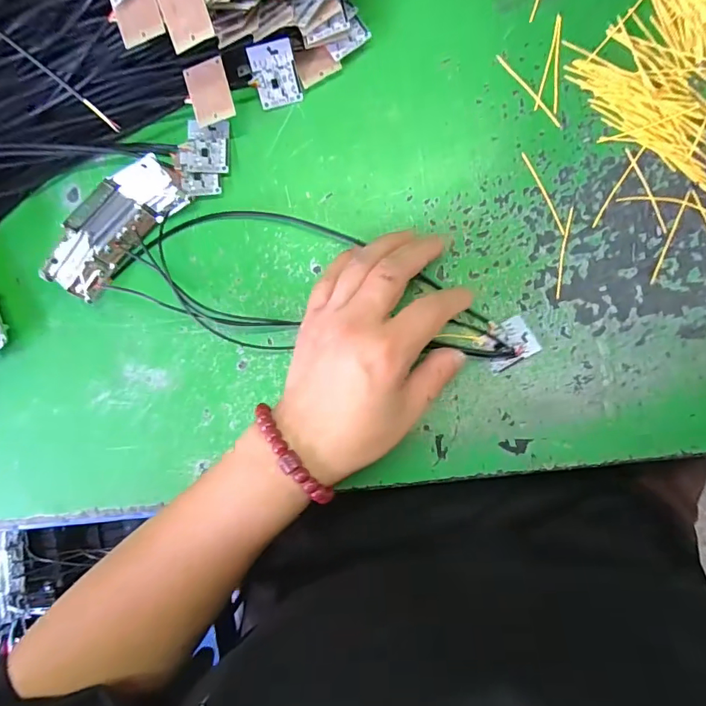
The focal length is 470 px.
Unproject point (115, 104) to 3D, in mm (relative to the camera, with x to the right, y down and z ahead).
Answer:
(-144, -150, 283)

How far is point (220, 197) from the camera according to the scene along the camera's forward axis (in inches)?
11.45

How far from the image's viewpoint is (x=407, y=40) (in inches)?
10.74

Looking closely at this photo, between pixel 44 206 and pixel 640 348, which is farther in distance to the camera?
pixel 44 206

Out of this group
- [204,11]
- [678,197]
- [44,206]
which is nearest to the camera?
[204,11]

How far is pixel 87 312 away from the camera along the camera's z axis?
0.304 metres

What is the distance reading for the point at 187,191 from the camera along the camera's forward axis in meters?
0.287

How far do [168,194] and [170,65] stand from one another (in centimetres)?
7.5

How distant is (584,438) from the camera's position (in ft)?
0.924

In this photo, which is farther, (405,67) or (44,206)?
(44,206)

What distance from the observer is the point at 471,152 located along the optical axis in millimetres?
275

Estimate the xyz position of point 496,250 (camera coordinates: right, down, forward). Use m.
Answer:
(0.085, -0.061, 0.278)

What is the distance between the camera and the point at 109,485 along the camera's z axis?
12.48 inches

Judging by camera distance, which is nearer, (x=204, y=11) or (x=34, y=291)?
(x=204, y=11)

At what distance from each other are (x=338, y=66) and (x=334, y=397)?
0.646 feet

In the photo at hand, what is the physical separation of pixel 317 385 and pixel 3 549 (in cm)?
47.9

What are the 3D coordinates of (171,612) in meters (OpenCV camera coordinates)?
(-0.090, 0.129, 0.232)

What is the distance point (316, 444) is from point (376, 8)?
25.0cm

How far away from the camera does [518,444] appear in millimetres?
287

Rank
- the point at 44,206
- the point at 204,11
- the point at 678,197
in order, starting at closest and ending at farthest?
1. the point at 204,11
2. the point at 678,197
3. the point at 44,206

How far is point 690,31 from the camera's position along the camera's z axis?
0.259 metres

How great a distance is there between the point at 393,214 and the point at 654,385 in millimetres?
185

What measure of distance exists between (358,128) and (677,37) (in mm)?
183
